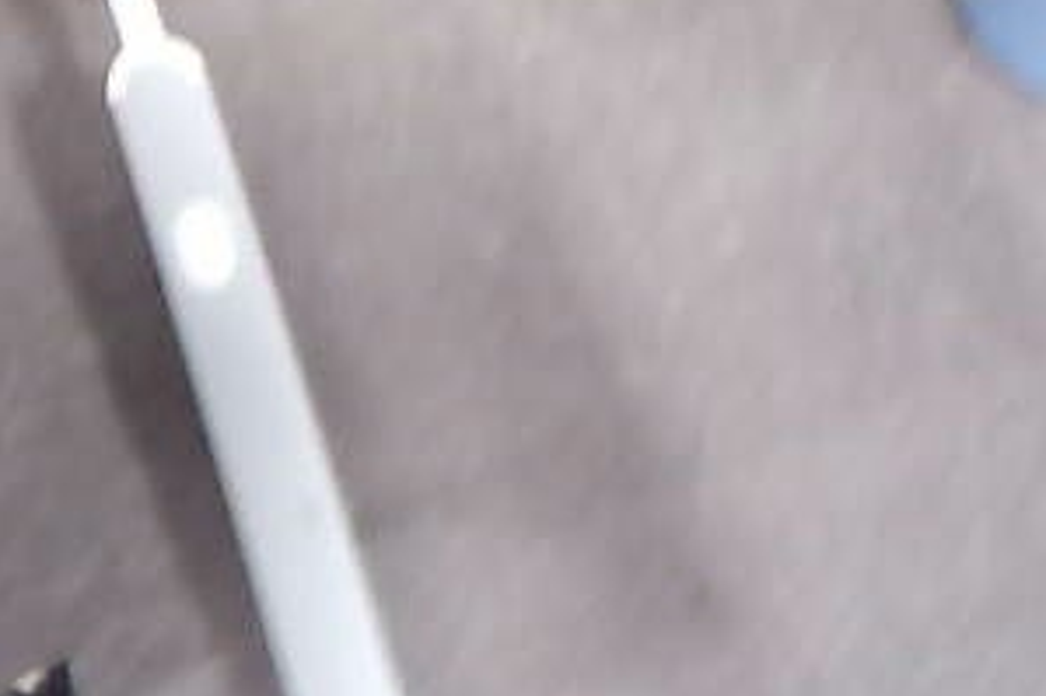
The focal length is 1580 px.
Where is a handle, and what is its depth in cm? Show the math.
Position in the image: (180, 208)
Edges: (225, 487), (326, 458)
Size in pixels = √((326 - 225)² + (487 - 458)²) = 105 px
Physical size ≈ 1.9 cm
Depth = focal length × physical size / size in pixels = 1580 × 1.9 / 105 = 28.6 cm
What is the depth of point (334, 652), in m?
0.283
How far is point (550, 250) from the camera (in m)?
0.332
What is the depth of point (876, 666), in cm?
31.1
